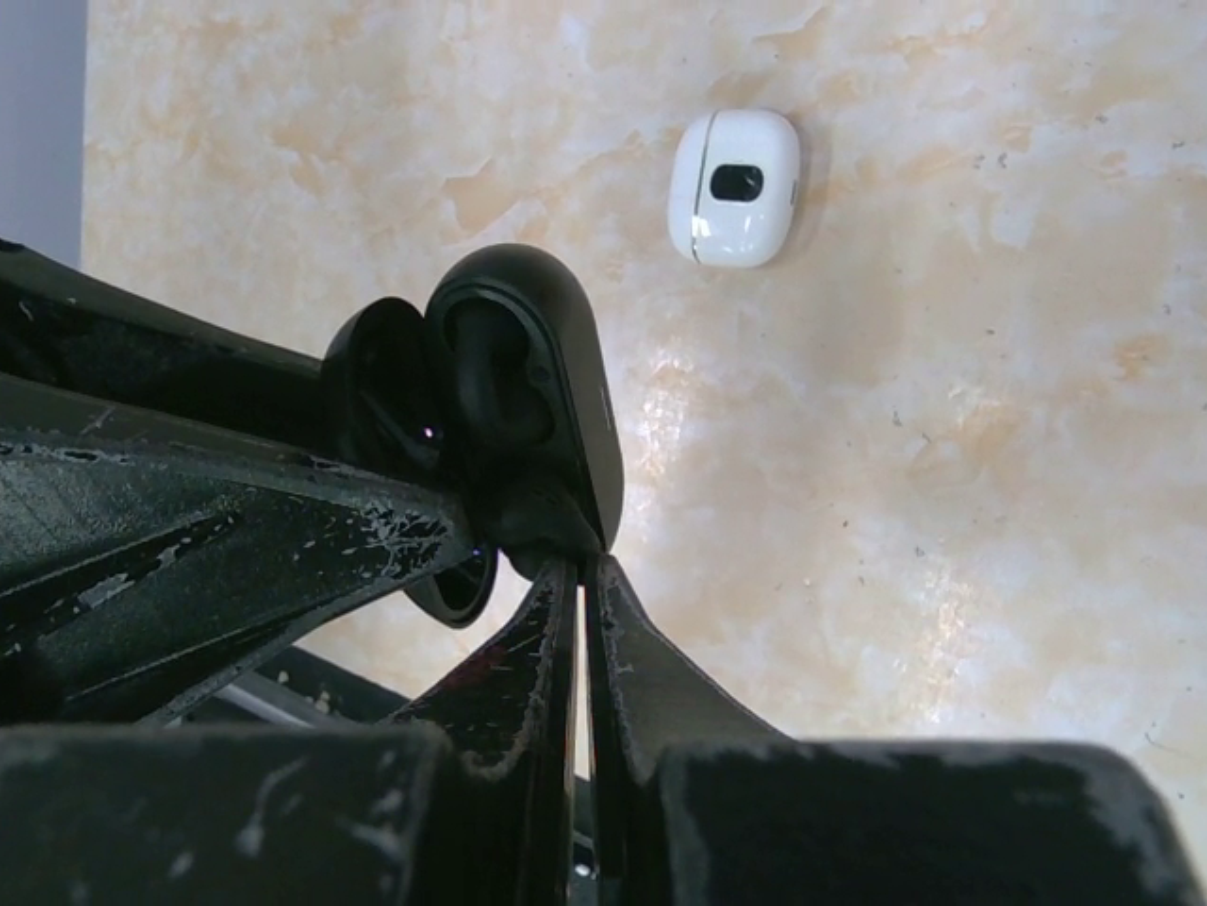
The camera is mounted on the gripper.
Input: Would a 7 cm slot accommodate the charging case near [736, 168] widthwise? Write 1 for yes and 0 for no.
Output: 1
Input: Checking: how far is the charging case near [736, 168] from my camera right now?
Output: About 277 mm from the camera.
